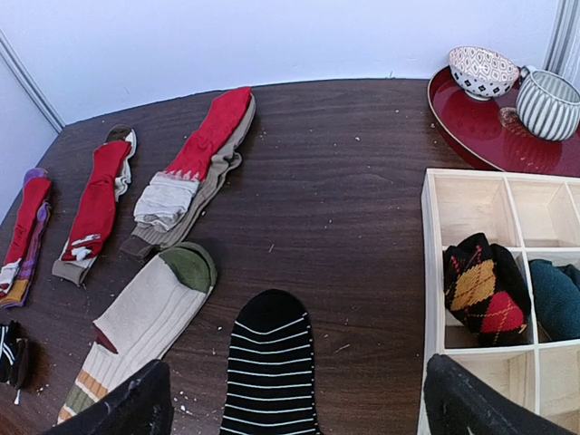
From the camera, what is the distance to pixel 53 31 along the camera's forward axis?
443 mm

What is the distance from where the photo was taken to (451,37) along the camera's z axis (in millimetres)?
408

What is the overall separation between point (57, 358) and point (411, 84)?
67.2 cm

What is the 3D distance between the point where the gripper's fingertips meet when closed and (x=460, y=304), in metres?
0.178

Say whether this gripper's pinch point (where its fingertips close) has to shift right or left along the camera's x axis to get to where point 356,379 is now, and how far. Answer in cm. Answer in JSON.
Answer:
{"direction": "right", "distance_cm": 5.2}

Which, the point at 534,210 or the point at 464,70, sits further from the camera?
the point at 464,70

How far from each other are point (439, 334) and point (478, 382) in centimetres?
15.0

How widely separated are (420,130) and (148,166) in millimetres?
421

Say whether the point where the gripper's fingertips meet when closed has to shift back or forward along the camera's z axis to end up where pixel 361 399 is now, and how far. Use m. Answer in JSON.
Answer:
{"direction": "forward", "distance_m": 0.134}

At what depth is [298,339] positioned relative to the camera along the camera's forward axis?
0.872 feet

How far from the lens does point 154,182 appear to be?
0.392 metres

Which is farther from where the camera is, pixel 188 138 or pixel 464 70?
pixel 188 138

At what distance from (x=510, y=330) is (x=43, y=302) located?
0.566 meters

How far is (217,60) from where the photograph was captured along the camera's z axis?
20.17 inches

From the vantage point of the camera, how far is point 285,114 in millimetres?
464

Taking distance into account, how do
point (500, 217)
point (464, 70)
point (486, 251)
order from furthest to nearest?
point (464, 70) → point (500, 217) → point (486, 251)

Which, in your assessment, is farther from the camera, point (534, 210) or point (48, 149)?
point (48, 149)

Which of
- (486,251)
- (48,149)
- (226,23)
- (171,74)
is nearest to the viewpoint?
(486,251)

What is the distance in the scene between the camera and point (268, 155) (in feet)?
1.362

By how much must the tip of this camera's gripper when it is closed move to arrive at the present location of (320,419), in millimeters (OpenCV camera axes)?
(21, 119, 131)

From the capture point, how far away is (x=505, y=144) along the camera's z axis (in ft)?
1.156

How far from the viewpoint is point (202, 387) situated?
25.4cm

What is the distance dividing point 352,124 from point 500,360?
0.349 metres

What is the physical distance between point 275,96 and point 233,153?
160 millimetres

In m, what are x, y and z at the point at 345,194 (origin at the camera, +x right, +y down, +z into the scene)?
(0.060, -0.024, 0.353)

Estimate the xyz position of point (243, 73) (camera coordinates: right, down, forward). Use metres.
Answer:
(-0.096, -0.266, 0.533)

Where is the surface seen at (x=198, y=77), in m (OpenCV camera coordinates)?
(-0.190, -0.272, 0.546)
